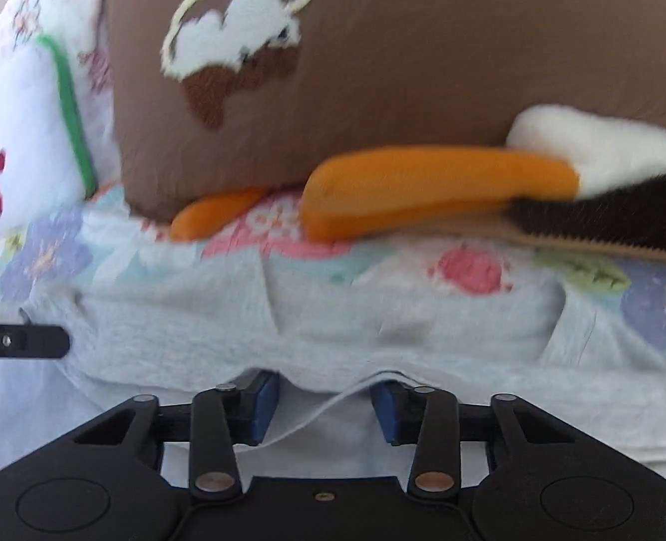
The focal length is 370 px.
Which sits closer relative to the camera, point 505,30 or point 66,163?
point 505,30

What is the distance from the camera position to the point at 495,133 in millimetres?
208

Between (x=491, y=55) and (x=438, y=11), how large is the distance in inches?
1.60

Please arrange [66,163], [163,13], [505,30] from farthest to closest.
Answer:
[66,163], [163,13], [505,30]

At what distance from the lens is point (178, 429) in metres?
0.075

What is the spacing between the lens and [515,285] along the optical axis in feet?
0.677

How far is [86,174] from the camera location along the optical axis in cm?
36.0

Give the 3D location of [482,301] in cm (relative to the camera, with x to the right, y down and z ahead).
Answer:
(8.4, 1.7, 20.0)

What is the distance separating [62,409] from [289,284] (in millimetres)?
146

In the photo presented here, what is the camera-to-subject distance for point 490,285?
0.683 ft

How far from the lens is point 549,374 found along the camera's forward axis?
0.436 ft

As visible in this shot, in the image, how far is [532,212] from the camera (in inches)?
8.26

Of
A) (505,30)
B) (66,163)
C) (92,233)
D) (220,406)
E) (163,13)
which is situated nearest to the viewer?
(220,406)

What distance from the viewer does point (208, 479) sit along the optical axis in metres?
0.054

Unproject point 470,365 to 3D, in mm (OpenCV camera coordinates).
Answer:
(57, 39, 144)

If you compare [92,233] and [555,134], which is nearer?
[555,134]

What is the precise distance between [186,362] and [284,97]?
17.4cm

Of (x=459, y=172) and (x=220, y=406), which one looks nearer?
(x=220, y=406)

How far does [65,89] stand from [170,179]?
0.221 m

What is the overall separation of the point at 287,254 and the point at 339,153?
0.076 meters

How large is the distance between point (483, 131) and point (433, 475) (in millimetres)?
211

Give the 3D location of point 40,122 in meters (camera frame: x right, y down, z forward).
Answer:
(-0.328, -0.175, 0.301)

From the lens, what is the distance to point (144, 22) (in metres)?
0.235
